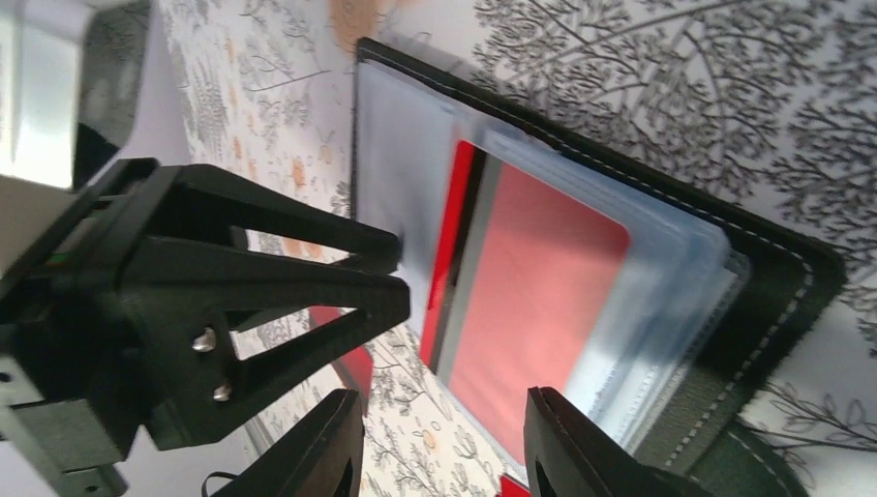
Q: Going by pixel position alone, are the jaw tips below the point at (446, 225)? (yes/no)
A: yes
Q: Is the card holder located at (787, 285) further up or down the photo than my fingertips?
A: up
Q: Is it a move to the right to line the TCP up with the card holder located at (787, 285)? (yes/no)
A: yes
